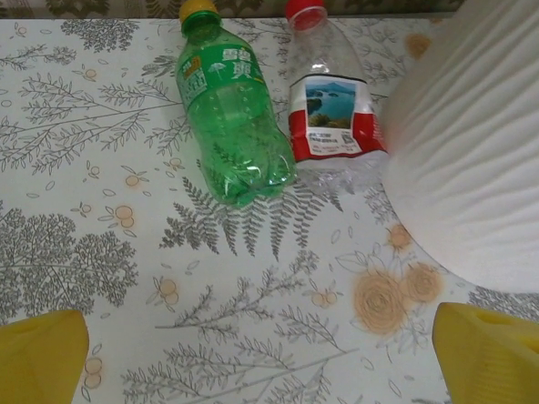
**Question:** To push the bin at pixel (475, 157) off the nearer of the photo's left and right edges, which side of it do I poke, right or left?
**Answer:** left

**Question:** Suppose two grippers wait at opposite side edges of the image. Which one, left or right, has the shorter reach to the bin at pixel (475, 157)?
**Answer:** right

